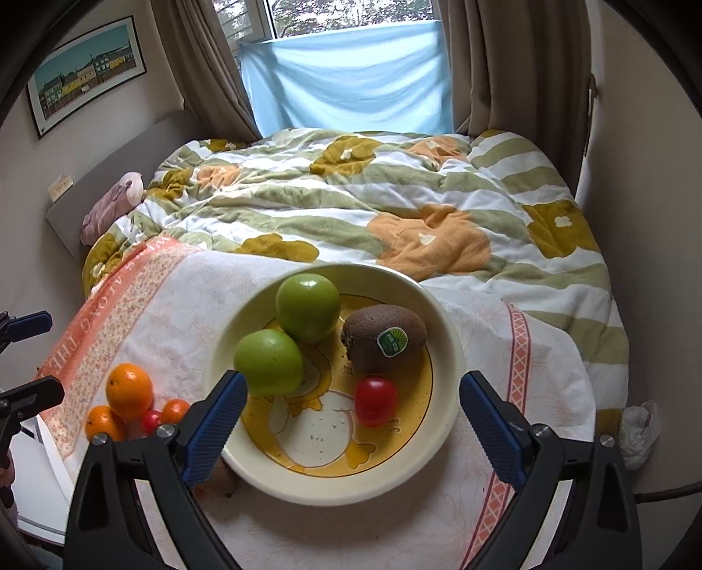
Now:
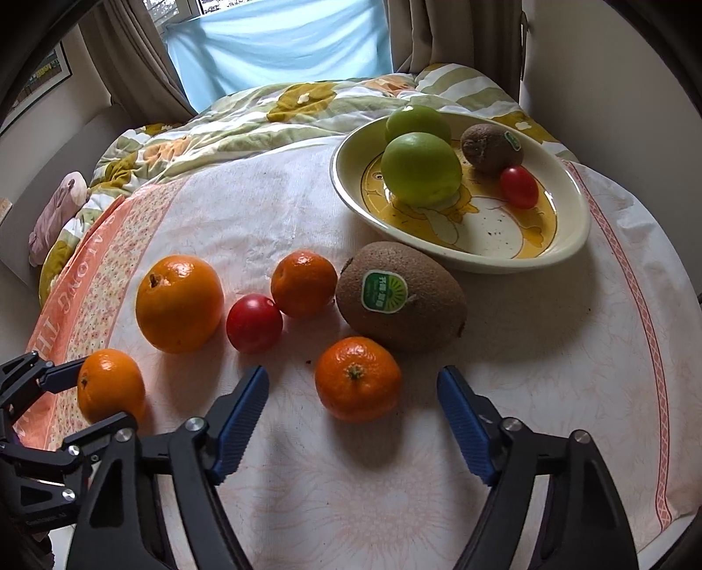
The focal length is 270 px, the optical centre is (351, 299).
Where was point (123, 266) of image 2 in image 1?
[123, 323]
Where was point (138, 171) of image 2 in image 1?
[190, 189]
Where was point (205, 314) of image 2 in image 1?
[138, 406]
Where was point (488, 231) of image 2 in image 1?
[312, 434]
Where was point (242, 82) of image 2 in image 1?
[308, 116]
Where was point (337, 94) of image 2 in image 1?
[375, 158]
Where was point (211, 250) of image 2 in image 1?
[162, 352]
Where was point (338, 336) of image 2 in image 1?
hidden
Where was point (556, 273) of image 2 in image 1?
hidden
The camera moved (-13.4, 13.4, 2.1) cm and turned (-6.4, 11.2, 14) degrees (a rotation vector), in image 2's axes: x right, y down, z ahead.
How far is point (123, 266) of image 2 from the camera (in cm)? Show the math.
Same point in image 1: (123, 323)
Lens distortion: too large to triangulate
Depth ≈ 21.5 cm
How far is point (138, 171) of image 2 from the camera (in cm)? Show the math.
Same point in image 1: (190, 189)
Lens distortion: too large to triangulate
Depth ≈ 70.2 cm
